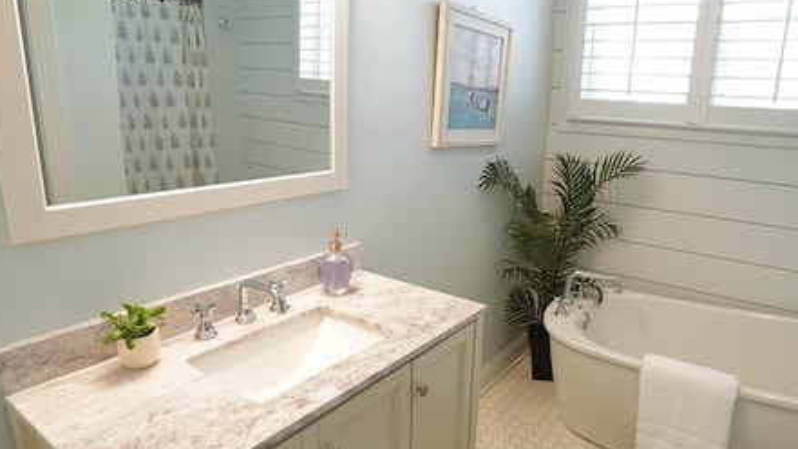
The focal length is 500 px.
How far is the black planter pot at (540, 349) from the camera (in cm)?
280.5
